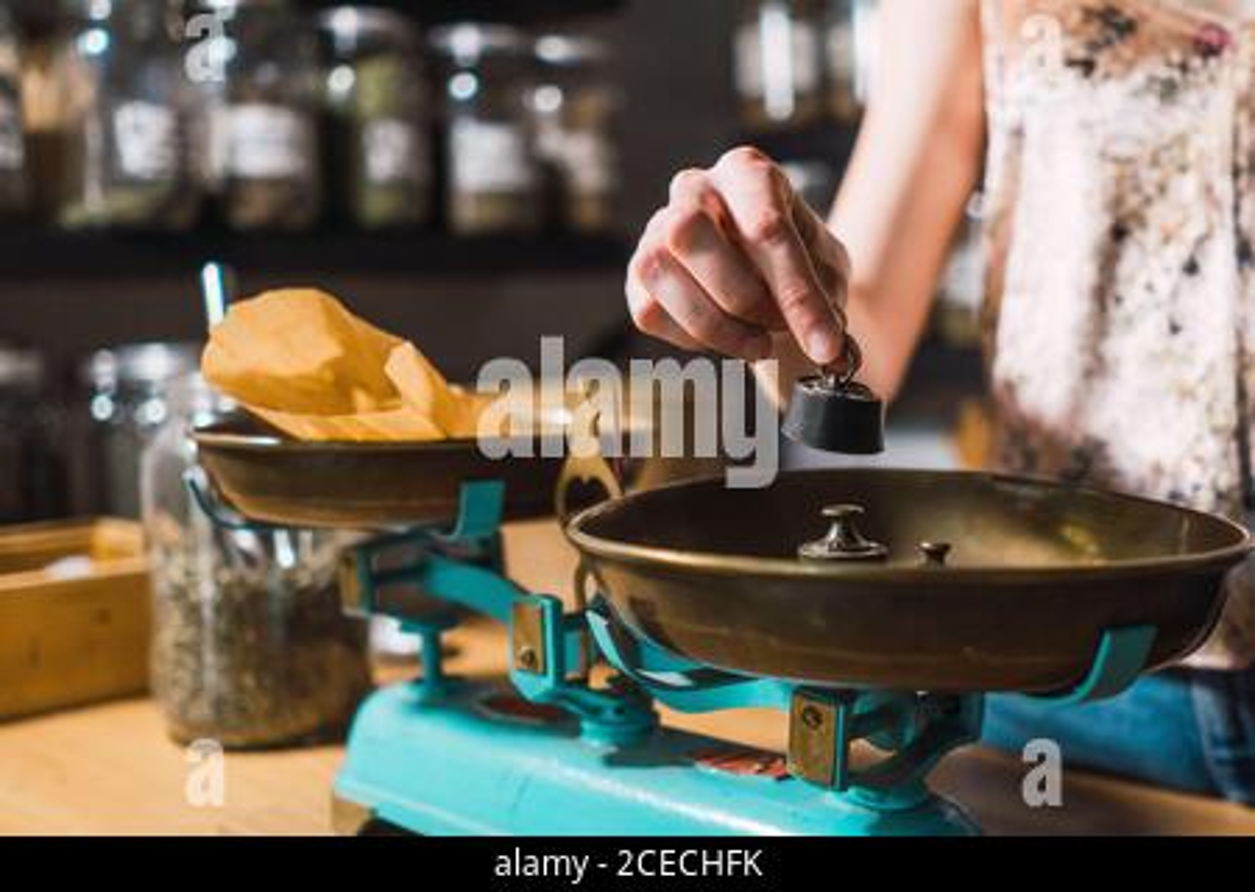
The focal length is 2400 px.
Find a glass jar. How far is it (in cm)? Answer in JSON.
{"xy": [241, 609], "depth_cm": 130.2}
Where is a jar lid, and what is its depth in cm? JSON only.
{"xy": [140, 363], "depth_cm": 168.5}
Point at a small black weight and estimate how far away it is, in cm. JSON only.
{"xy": [835, 416], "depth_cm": 92.4}
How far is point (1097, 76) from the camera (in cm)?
121.1
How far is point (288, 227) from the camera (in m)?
1.69
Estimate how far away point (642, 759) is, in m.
1.05
